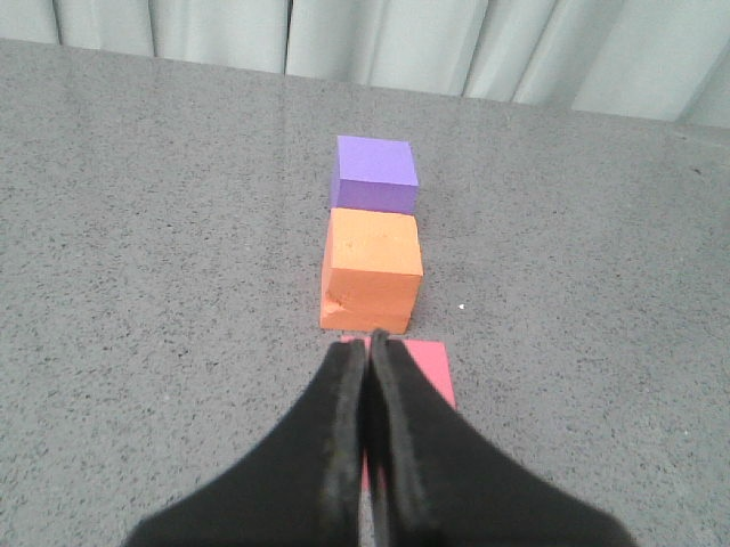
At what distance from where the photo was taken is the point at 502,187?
1.788 feet

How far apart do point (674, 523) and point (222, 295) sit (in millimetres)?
312

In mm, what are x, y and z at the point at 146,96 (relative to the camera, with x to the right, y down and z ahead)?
(-220, -152, 563)

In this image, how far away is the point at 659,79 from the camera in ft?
2.247

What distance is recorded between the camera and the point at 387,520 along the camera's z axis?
0.260ft

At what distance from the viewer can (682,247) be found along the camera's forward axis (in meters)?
0.520

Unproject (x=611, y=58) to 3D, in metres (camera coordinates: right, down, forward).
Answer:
(0.289, -0.223, 0.663)

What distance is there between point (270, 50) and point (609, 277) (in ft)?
1.393

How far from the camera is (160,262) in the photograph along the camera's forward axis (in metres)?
0.405

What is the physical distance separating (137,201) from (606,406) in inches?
14.92

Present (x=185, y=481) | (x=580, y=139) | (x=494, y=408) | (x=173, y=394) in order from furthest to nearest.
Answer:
(x=580, y=139), (x=494, y=408), (x=173, y=394), (x=185, y=481)

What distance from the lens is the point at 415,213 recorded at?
0.494 metres

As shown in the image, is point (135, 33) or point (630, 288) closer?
point (630, 288)

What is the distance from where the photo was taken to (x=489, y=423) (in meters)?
0.352

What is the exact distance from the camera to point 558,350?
405 millimetres

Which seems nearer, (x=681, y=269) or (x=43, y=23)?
(x=681, y=269)

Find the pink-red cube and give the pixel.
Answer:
[424,368]

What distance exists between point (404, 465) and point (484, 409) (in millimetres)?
303
